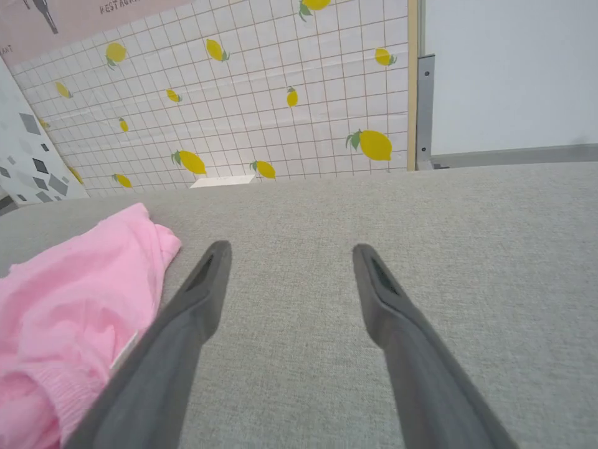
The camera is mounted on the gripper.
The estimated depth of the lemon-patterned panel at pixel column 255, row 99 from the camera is 745 mm.
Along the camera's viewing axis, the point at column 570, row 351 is 158 mm out.
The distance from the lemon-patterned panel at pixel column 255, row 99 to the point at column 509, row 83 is 607 mm.
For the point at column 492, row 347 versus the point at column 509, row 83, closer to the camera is the point at column 492, row 347.
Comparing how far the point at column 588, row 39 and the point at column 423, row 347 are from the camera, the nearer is the point at column 423, row 347.
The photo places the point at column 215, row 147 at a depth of 853 mm.
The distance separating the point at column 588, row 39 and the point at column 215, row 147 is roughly 902 mm.
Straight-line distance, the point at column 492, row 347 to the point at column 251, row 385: 129 mm.
